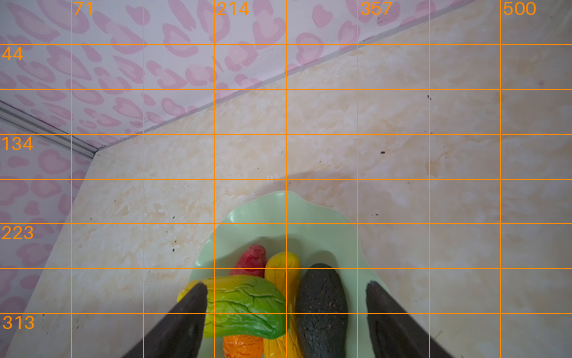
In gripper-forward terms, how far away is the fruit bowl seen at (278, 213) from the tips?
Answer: That'd be 0.140 m.
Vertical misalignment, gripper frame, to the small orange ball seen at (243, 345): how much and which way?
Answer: The small orange ball seen at (243, 345) is 0.147 m down.
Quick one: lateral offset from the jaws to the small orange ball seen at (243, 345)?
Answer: Looks like 0.040 m left.
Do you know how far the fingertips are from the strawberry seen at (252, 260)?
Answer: Roughly 0.153 m.
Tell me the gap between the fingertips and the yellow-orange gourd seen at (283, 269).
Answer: I'd put it at 0.132 m.
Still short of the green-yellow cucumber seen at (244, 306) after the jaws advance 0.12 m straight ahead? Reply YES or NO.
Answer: NO
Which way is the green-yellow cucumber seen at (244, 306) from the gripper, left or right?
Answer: left
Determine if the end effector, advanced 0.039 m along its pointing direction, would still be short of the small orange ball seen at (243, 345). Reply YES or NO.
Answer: YES
